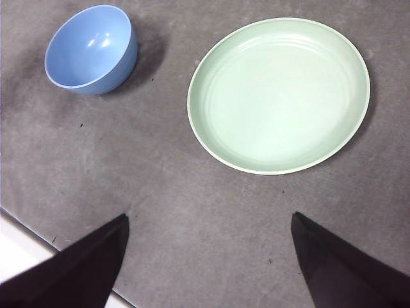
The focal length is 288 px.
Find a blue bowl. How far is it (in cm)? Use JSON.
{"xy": [92, 49], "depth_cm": 44.7}
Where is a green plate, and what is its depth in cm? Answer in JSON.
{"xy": [279, 95], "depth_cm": 35.0}
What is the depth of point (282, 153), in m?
0.322
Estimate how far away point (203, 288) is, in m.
0.296
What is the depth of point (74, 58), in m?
0.436
